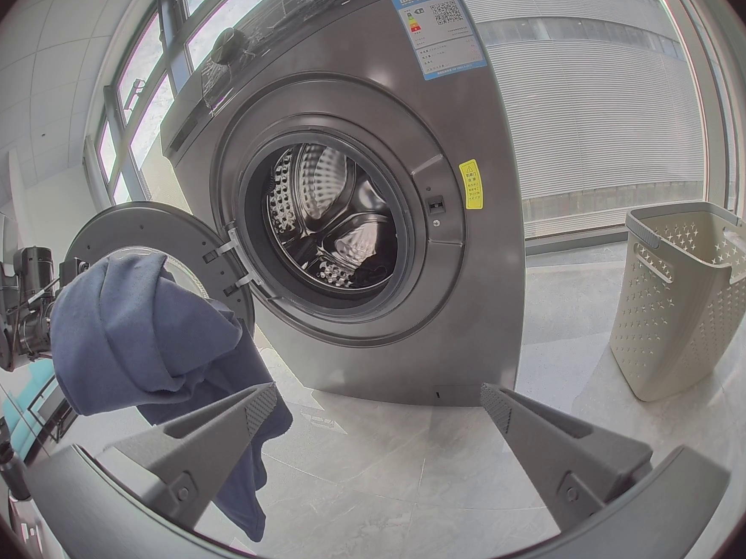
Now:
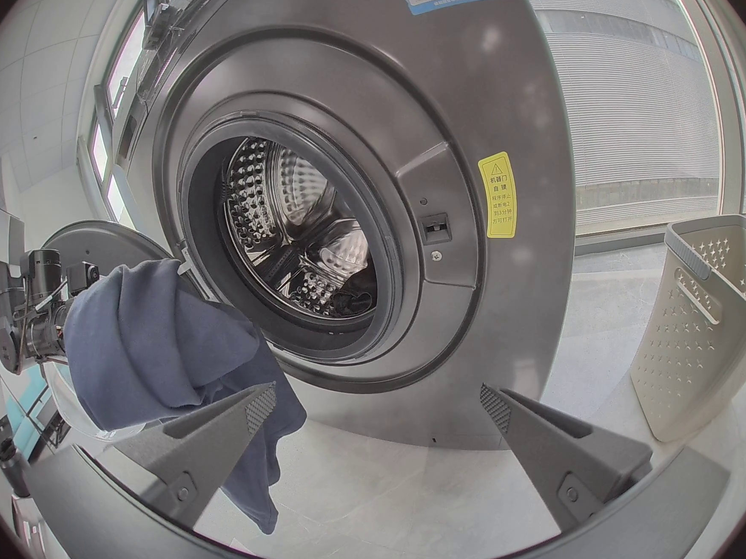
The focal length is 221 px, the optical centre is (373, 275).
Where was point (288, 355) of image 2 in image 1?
[313, 320]
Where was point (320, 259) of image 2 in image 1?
[335, 249]
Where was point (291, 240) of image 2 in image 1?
[310, 232]
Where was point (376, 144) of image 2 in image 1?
[399, 154]
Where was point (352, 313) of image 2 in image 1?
[369, 283]
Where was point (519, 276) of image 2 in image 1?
[489, 234]
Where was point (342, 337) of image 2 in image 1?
[362, 301]
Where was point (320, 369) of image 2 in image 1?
[343, 330]
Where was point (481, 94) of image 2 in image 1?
[460, 126]
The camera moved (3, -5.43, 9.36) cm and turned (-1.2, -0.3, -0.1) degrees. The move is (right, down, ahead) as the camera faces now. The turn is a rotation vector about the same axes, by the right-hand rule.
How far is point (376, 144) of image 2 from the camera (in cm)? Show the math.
Same point in image 1: (399, 154)
Lens distortion: too large to triangulate
Estimated depth ≈ 14.0 cm
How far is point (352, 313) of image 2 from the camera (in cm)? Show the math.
Same point in image 1: (369, 283)
Lens distortion: small
With the camera's turn undone = (369, 283) rotated by (1.2, 0.3, 0.1) degrees = (370, 278)
Parallax in y = 278 − 313 = -35 px
Pixels from centre = 278 − 275 = 3 px
Depth = (focal length × move down − pixels from centre × move ahead) / parallax = (221 × (-5.43) − 3 × 9.36) / (-35) = (-1200.03 − 28.08) / (-35) = -1228.11 / (-35) = 35.1 cm
